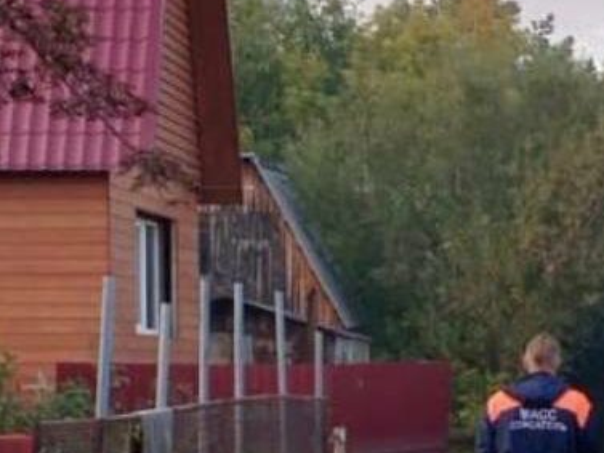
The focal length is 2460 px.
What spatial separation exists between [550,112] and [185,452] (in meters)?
36.7

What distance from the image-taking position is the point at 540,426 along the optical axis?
1384cm

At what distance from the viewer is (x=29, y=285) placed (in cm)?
2660

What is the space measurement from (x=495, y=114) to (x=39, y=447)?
4072 centimetres

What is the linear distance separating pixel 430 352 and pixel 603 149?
5.54 m

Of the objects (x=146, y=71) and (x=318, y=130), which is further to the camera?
(x=318, y=130)

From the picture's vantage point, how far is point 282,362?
2522cm

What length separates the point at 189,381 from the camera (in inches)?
1154

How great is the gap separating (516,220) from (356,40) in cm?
2863

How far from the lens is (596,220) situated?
164 feet

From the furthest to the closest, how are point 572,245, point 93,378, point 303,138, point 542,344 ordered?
point 303,138 → point 572,245 → point 93,378 → point 542,344

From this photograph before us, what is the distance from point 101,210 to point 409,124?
27.7m

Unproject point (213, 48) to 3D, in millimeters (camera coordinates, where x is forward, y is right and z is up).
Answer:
(30743, -1095, 2213)

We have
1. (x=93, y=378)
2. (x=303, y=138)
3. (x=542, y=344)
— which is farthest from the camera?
(x=303, y=138)

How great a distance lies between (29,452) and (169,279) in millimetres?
17076

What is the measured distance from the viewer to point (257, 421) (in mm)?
21159

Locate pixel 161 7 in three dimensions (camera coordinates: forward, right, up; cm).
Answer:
(2646, -151, 235)

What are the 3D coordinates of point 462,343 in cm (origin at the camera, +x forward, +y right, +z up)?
(5012, 327, -239)

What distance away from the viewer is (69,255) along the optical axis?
2645cm

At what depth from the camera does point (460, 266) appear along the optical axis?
1962 inches

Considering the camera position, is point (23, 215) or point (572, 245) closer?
point (23, 215)

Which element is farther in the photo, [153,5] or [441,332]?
[441,332]

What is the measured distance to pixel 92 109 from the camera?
12889mm
